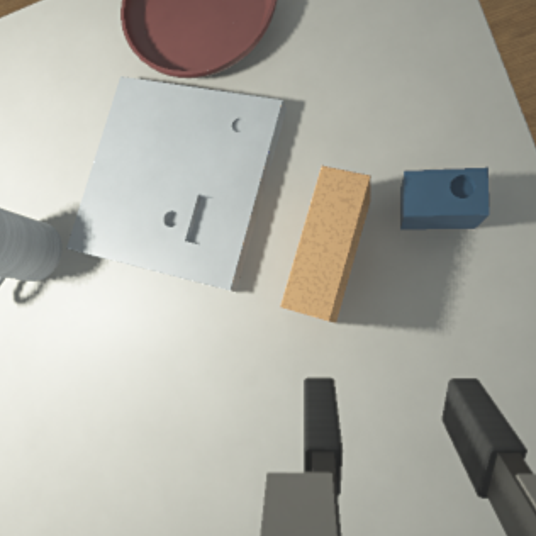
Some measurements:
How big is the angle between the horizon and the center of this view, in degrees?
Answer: 72
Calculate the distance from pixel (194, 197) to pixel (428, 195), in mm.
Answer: 241
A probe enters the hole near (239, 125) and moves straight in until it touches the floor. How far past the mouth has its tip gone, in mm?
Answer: 4
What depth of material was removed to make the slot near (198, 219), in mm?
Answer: 8
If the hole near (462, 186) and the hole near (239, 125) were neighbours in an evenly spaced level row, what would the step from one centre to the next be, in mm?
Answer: 238
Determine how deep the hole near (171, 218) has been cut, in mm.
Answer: 9
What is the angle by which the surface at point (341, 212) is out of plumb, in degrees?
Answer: 90
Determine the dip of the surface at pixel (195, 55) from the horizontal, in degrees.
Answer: 0
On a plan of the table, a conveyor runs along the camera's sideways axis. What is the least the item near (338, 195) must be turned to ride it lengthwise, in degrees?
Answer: 73
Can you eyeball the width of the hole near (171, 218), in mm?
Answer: 19
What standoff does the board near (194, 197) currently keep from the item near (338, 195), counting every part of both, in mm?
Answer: 67
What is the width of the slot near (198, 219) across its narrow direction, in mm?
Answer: 17
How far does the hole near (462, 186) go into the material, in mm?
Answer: 8
